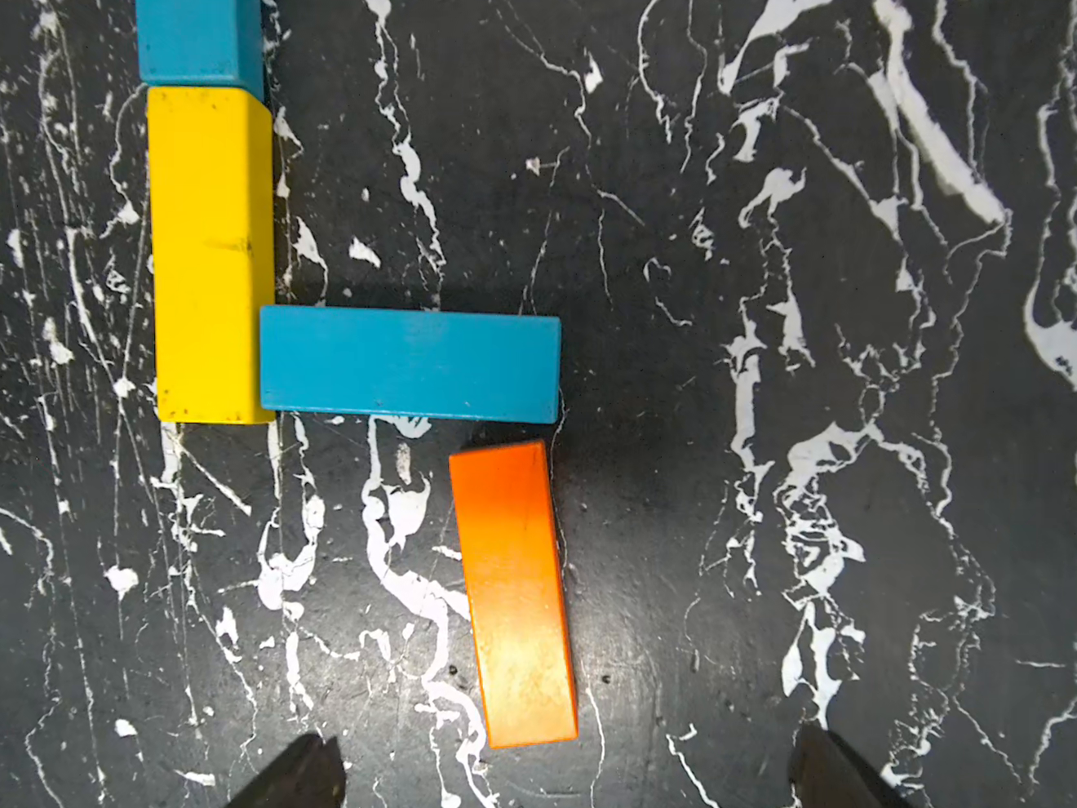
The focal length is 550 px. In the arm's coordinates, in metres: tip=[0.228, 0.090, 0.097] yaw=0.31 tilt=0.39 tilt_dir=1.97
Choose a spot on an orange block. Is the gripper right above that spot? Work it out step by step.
Orange block: pixel (513, 595)
Spot straight below the gripper: (582, 587)
Offset right in the picture ≈ -0.021 m
Offset up in the picture ≈ 0.003 m
Picture right, in the arm's axes = (cos(yaw), sin(yaw)) = (cos(0.31), sin(0.31)) = (0.952, 0.305)
Picture up, in the arm's axes = (-sin(yaw), cos(yaw)) = (-0.305, 0.952)
Move = offset right · picture right + offset up · picture up = -0.021 · (0.952, 0.305) + 0.003 · (-0.305, 0.952) = (-0.021, -0.004) m
Target = tip + move = (0.228, 0.090) + (-0.021, -0.004) = (0.207, 0.086) m
Length of the move = √((-0.021)² + (-0.004)²) = 0.021 m
Lined up (within 0.02 m)? 0.021 ≥ 0.02, so no
